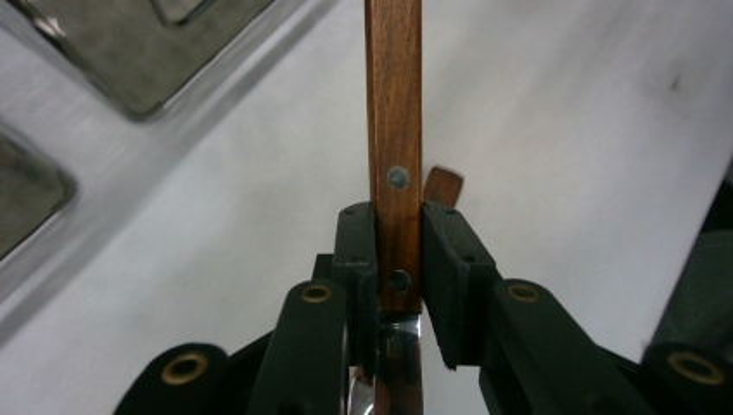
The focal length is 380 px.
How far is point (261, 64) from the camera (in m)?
0.185
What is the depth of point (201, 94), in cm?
17.7
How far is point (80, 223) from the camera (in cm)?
15.5
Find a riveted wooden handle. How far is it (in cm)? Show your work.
Location: (389, 121)
Endpoints: (370, 156), (420, 156)
Span in the image = 420 - 370 = 50 px
Actual span ≈ 1.2 cm
Depth = focal length * actual span / span in the image = 380 * 1.2 / 50 = 9.1 cm
